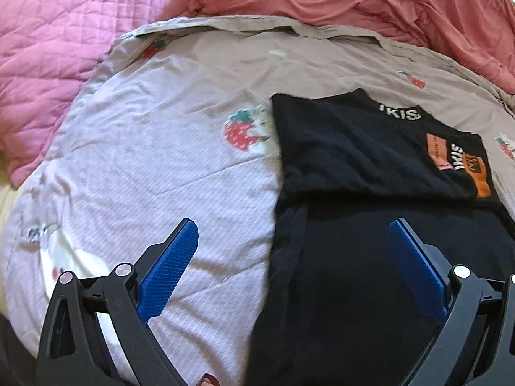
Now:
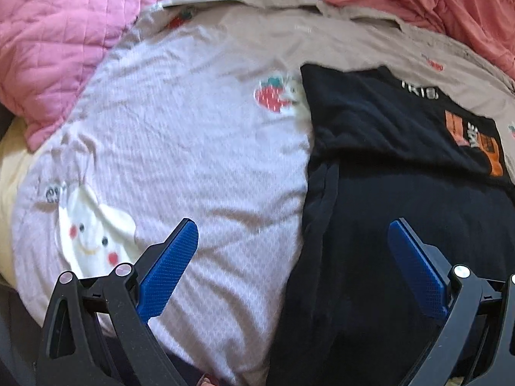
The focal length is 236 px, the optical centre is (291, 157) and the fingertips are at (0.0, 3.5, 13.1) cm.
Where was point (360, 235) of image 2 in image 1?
[327, 282]
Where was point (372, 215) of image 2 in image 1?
[342, 259]
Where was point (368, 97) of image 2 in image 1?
[341, 129]
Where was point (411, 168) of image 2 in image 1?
[388, 204]
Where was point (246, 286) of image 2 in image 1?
[214, 332]
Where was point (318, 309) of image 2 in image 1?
[283, 356]
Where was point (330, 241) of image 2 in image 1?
[296, 290]
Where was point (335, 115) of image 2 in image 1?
[304, 153]
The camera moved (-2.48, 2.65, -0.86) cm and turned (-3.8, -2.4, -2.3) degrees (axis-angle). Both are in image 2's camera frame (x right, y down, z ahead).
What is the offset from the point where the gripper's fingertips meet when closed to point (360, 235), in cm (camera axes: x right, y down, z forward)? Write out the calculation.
Same point in image 1: (327, 282)
Lens distortion: too large to triangulate
Estimated depth ≈ 18.6 cm
Right of the camera ≈ 5.9 cm
Down from the camera ≈ 6.6 cm
Offset = (right, down, depth) - fingertips = (5.9, 6.6, 18.6) - (0.0, 3.5, 13.1) = (5.9, 3.1, 5.5) cm
Between the fingers? no
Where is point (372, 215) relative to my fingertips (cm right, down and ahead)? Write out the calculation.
Same point in image 1: (342, 259)
Lens distortion: too large to triangulate
Estimated depth ≈ 20.2 cm
Right of the camera ≈ 7.4 cm
Down from the camera ≈ 5.2 cm
Offset = (right, down, depth) - fingertips = (7.4, 5.2, 20.2) - (0.0, 3.5, 13.1) = (7.4, 1.7, 7.1) cm
Between the fingers? no
